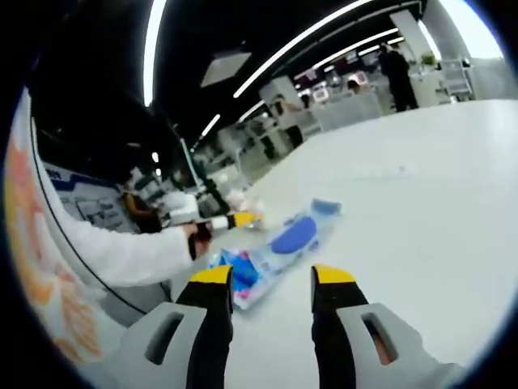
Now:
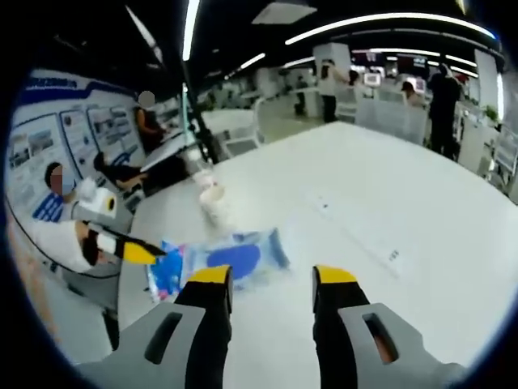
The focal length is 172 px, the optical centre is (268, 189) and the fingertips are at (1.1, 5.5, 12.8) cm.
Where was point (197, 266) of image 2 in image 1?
[266, 257]
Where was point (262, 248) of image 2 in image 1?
[313, 216]
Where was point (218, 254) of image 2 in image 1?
[278, 240]
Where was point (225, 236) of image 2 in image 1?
[276, 228]
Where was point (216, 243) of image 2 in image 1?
[272, 235]
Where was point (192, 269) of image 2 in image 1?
[263, 261]
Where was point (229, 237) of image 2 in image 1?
[280, 226]
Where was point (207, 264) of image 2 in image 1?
[274, 251]
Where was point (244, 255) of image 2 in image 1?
[302, 226]
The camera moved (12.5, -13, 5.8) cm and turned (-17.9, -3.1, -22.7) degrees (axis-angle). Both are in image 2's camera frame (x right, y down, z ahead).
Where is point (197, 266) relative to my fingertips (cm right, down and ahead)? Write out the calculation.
In image 1: (266, 257)
Lens distortion: too large to triangulate
Depth by eye ≈ 30.2 cm
Right of the camera ≈ -14.3 cm
Down from the camera ≈ 15.5 cm
From the fingertips = (right, down, depth) - fingertips = (-14.3, 15.5, 30.2) - (1.1, 5.5, 12.8) = (-15.4, 10.0, 17.4) cm
Between the fingers? no
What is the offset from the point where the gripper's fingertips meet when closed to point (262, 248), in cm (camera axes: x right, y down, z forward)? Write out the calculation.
In image 1: (313, 216)
Lens distortion: small
With the camera's turn undone = (313, 216) rotated by (17.9, 3.1, 22.7) degrees = (319, 180)
Shift in y = 180 - 248 = -68 px
Pixels from centre = 180 - 189 = -9 px
Depth = (focal length × move down - pixels from centre × move ahead) / shift = (172 × (-13) - (-9) × 5.8) / (-68) = (-2236 - (-52.2)) / (-68) = -2183.8 / (-68) = 32.1 cm
Right of the camera ≈ -1.1 cm
Down from the camera ≈ 11.4 cm
From the fingertips = (right, down, depth) - fingertips = (-1.1, 11.4, 32.1) - (1.1, 5.5, 12.8) = (-2.2, 5.9, 19.3) cm
Between the fingers? no
